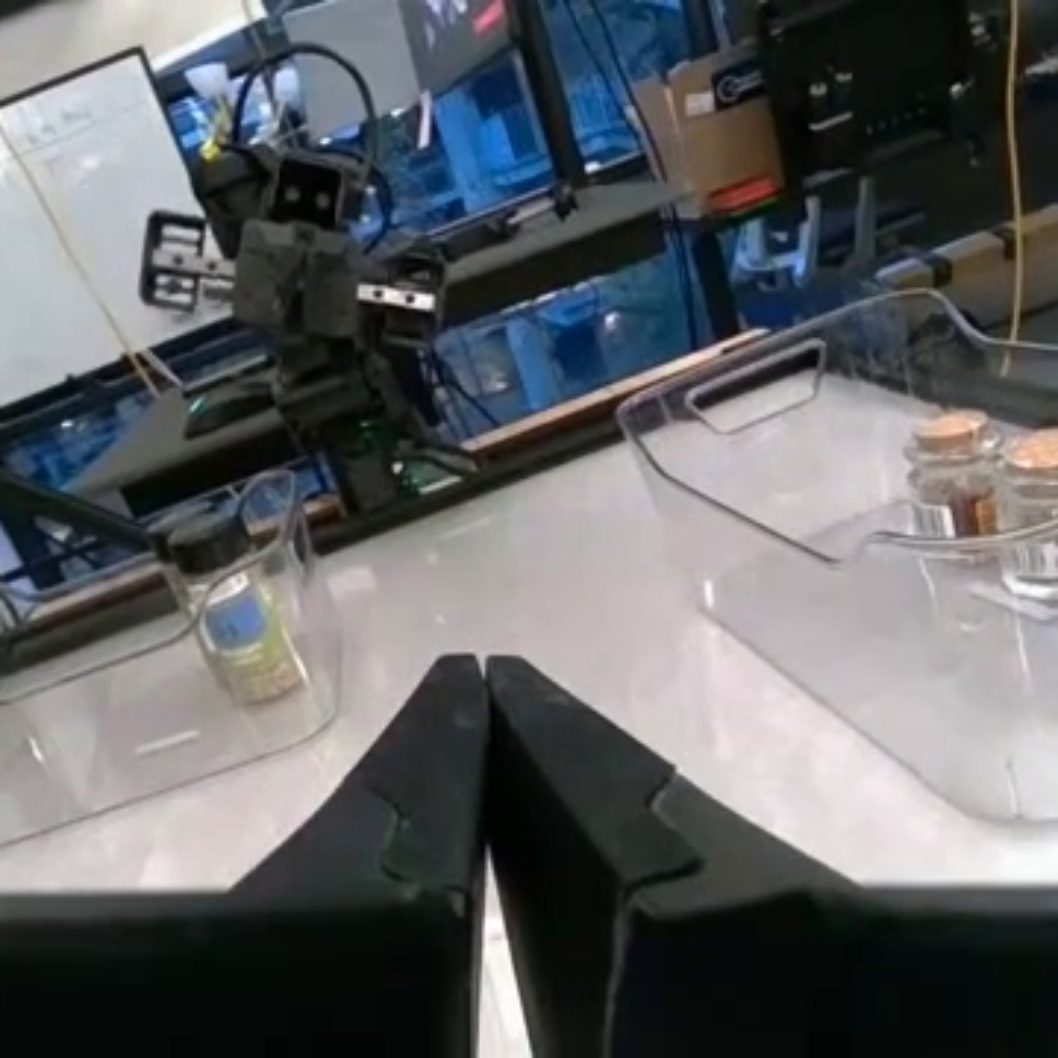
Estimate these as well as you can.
If the camera pans left, does the spice jar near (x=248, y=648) leave the frame later or earlier than whatever is at the centre right now?

later

If the gripper is at the image centre, which way, right or left, must it move in the image to reach the spice jar?

left

